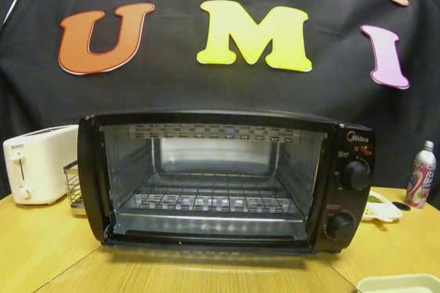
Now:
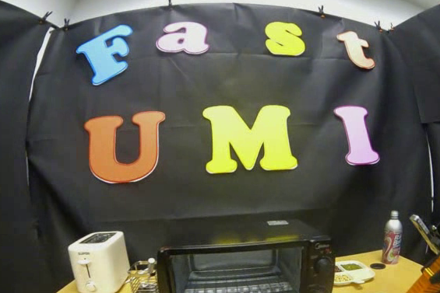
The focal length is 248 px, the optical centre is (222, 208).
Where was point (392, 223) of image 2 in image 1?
[425, 155]
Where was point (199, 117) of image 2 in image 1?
[196, 9]
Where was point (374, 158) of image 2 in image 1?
[403, 83]
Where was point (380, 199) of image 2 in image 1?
[404, 131]
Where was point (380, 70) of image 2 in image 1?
[414, 11]
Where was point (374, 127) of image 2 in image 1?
[405, 56]
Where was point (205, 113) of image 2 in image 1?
[204, 5]
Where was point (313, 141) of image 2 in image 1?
[333, 49]
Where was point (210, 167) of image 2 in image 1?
[202, 56]
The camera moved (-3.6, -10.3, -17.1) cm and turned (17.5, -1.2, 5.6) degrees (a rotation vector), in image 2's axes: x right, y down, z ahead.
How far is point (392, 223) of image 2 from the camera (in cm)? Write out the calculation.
In image 1: (425, 155)
Lens distortion: too large to triangulate
Depth by eye ≈ 60.3 cm
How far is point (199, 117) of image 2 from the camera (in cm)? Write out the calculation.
In image 1: (196, 9)
Lens distortion: too large to triangulate
Depth by eye ≈ 84.8 cm
